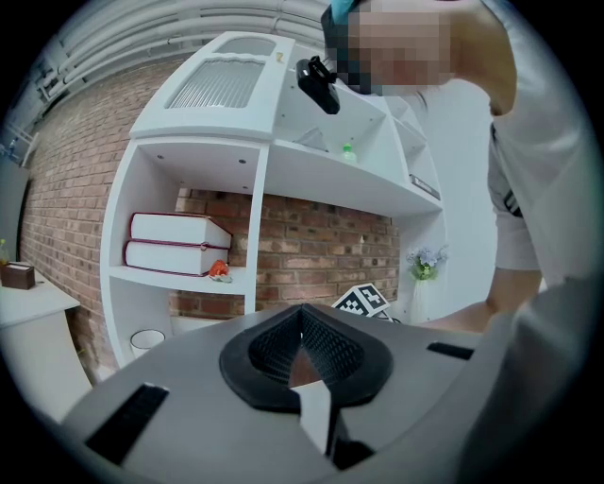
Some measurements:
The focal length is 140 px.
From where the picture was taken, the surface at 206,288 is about 7.2 in away.
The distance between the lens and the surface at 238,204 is 19.5 in.
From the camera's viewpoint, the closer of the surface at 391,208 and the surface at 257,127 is the surface at 257,127.
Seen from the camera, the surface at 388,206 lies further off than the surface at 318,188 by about 3.5 in.
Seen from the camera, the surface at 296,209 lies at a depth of 22.1 in.
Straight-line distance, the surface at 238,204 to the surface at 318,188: 11.6 in.
